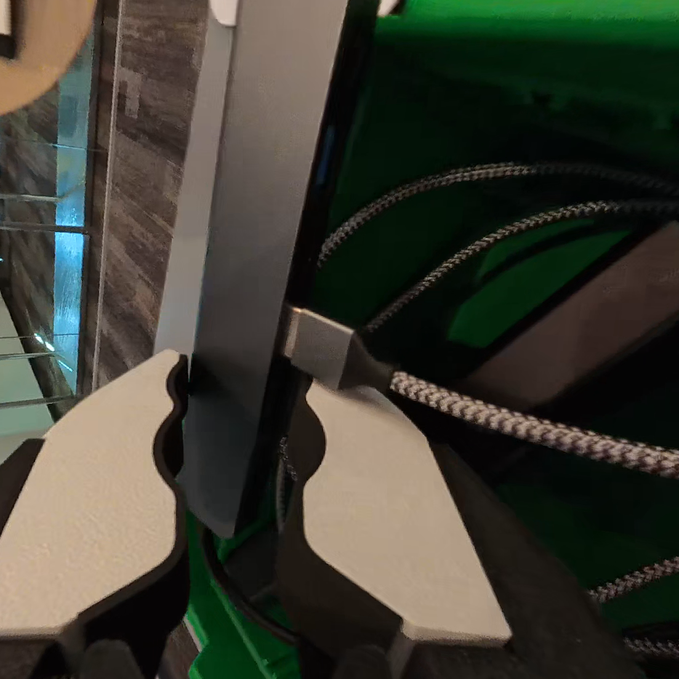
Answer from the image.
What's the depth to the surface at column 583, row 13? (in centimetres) 7.4 centimeters.
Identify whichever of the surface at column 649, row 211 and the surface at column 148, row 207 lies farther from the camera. The surface at column 148, row 207.
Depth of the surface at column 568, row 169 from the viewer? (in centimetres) 16.0 centimeters.
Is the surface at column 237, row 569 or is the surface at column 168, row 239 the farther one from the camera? The surface at column 168, row 239.
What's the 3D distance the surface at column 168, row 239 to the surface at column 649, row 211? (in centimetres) 201.4 centimeters.
